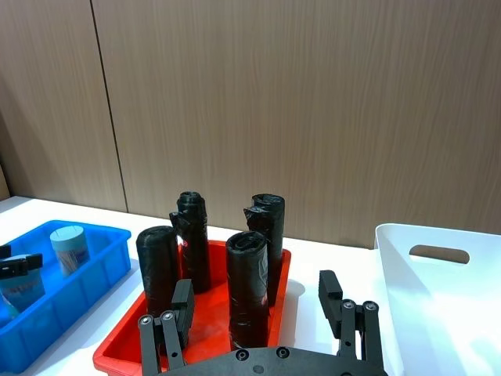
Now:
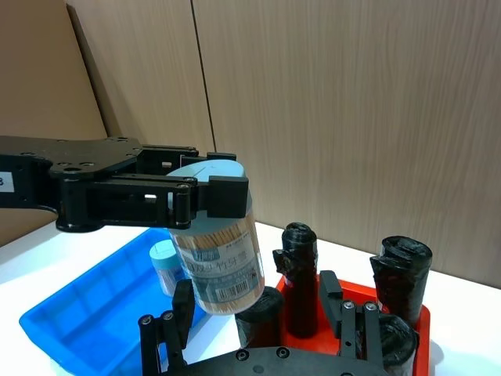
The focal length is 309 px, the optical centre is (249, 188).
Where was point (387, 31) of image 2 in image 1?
[253, 53]
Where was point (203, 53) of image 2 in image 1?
[106, 62]
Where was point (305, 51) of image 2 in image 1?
[195, 65]
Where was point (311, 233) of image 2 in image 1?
[200, 198]
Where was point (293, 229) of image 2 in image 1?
[185, 195]
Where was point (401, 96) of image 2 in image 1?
[266, 102]
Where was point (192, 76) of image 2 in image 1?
[94, 82]
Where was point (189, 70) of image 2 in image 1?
[90, 76]
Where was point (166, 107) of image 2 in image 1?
[66, 112]
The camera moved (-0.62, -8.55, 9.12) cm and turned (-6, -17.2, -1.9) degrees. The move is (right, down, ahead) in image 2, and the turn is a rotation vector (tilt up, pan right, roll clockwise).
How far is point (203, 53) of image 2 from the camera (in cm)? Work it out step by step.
In image 1: (106, 62)
Lens distortion: small
Corrected for the turn = (106, 62) rotated by (6, 17.2, 1.9) degrees = (208, 32)
Disparity in y = 32 − 53 = -21 px
Pixels from centre = 32 − 188 = -156 px
Depth = (focal length × move down − pixels from centre × move ahead) ÷ disparity = (309 × (-8.55) − (-156) × 9.12) ÷ (-21) = (-2641.95 − (-1422.72)) ÷ (-21) = -1219.23 ÷ (-21) = 58.1 cm
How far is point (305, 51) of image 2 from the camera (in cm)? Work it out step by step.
In image 1: (195, 65)
Lens distortion: small
Corrected for the turn = (195, 65) rotated by (6, 17.2, 1.9) degrees = (293, 26)
Disparity in y = 26 − 51 = -25 px
Pixels from centre = 26 − 188 = -162 px
Depth = (focal length × move down − pixels from centre × move ahead) ÷ disparity = (309 × (-8.55) − (-162) × 9.12) ÷ (-25) = (-2641.95 − (-1477.44)) ÷ (-25) = -1164.51 ÷ (-25) = 46.6 cm
